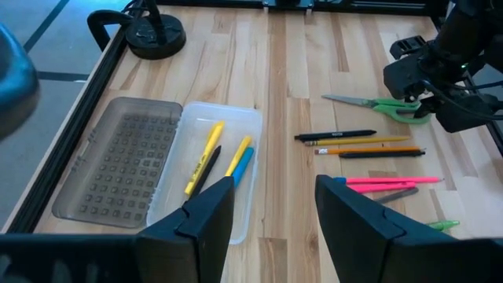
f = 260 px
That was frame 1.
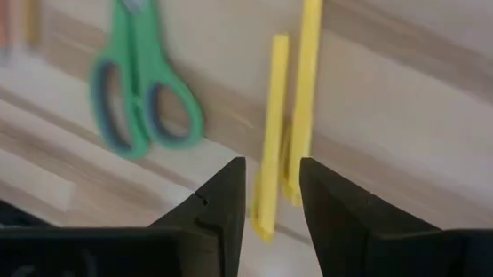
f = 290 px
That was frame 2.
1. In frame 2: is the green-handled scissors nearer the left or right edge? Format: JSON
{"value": "left"}
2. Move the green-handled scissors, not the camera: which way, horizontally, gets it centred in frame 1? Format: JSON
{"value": "left"}
